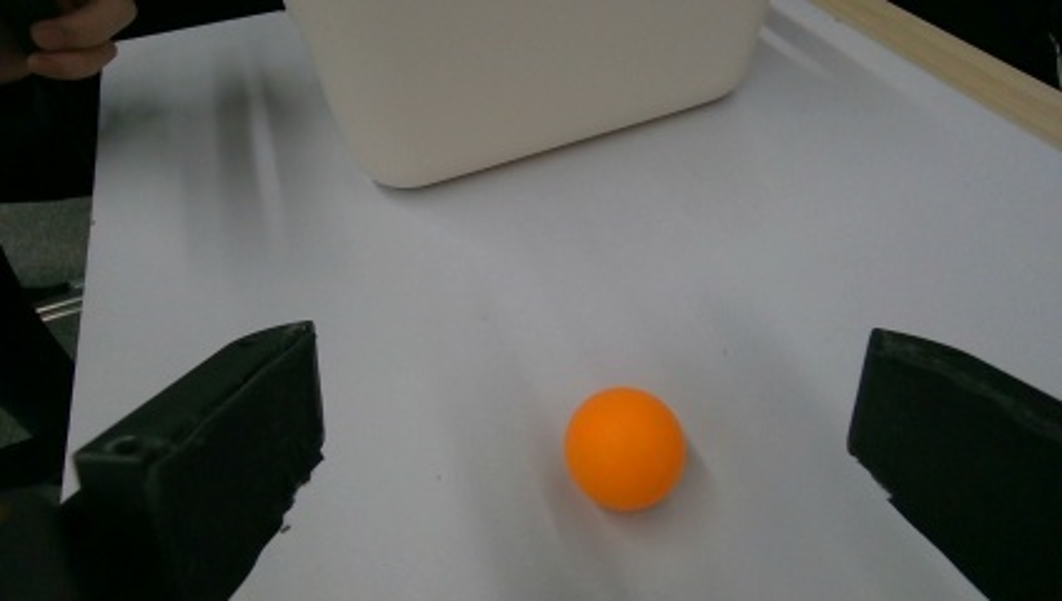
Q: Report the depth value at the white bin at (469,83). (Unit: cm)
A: 25.2
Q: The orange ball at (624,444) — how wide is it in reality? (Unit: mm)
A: 37
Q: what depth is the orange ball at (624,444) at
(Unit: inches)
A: 6.6
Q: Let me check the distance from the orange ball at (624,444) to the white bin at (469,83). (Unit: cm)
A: 17.7
